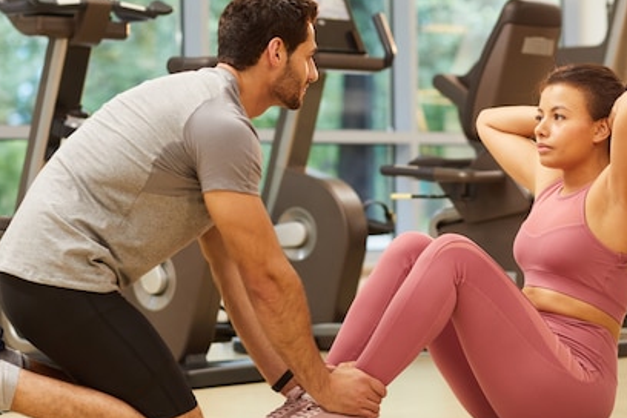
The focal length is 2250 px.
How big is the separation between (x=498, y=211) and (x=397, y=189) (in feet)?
12.7

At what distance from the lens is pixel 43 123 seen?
24.8 ft

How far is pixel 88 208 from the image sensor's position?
4.65 meters

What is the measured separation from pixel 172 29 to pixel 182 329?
427cm

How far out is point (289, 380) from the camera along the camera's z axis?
5072 mm

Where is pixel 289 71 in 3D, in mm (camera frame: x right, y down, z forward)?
(-51, -294, 4809)

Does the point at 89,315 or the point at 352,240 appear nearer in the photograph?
the point at 89,315

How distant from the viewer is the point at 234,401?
6.69 metres

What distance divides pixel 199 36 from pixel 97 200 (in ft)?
22.1

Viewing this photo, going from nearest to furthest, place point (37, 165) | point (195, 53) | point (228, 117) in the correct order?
point (228, 117) < point (37, 165) < point (195, 53)

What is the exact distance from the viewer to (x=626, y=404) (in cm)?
642

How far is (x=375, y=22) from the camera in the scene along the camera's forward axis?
9072 millimetres

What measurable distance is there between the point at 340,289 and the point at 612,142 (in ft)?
12.7

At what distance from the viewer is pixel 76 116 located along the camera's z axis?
7581mm

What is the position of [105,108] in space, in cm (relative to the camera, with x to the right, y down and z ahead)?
(-45, -22, 484)

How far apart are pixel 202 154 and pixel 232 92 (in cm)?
24

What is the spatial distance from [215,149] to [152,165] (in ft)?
0.58

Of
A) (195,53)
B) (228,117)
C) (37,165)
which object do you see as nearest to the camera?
(228,117)

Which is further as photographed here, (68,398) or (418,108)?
(418,108)

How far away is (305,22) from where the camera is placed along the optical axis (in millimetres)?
4819

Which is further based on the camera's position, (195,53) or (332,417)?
(195,53)

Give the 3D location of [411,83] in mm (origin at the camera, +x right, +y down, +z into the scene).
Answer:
(562, -722, 12978)

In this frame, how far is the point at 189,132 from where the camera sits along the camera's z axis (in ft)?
15.0
